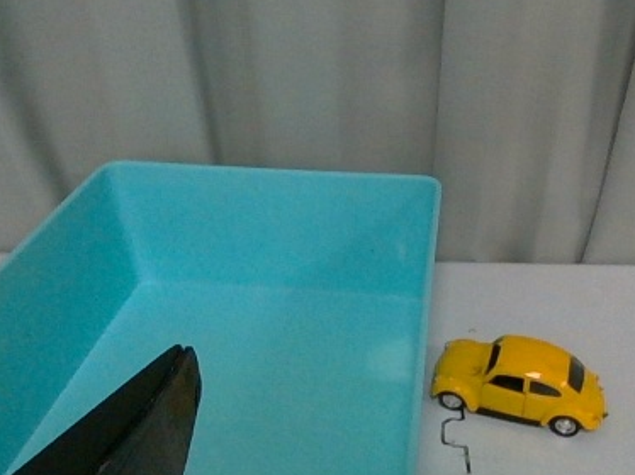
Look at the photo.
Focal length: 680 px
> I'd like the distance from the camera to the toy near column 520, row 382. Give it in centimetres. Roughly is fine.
Close to 39 cm.
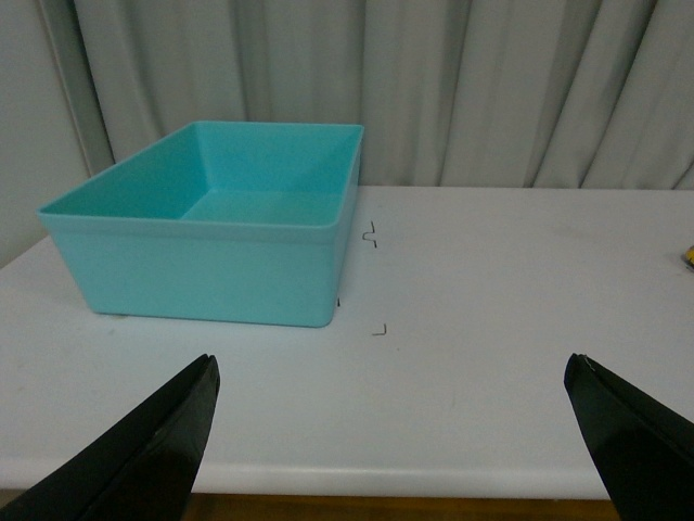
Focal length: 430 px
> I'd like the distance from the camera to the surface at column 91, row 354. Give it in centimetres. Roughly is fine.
Close to 37 cm.
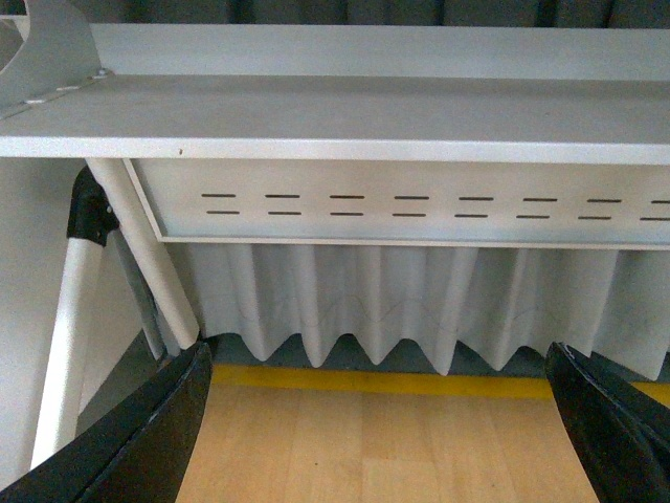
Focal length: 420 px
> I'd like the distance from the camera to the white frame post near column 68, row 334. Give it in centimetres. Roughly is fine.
Close to 45 cm.
